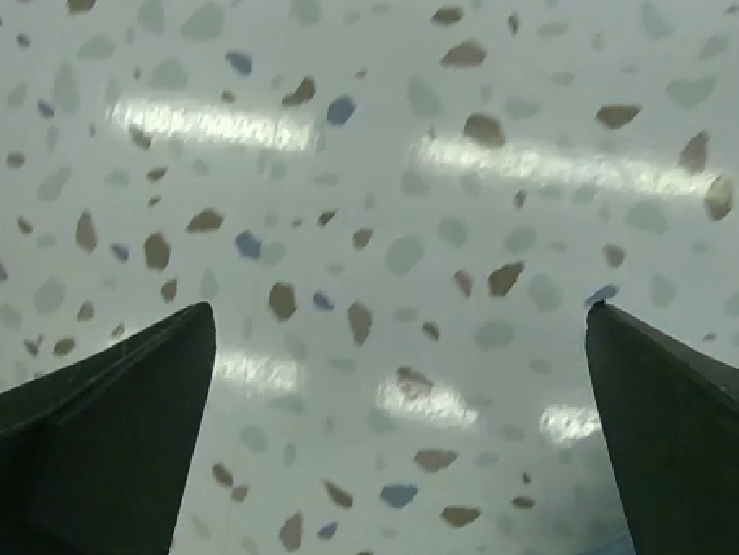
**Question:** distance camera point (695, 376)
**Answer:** 9.8cm

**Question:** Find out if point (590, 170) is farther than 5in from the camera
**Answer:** yes

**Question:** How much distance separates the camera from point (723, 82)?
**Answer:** 27.9cm

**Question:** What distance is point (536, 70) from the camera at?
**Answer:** 29.4cm

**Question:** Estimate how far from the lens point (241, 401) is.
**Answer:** 33.5cm

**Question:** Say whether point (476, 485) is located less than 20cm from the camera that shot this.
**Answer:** no

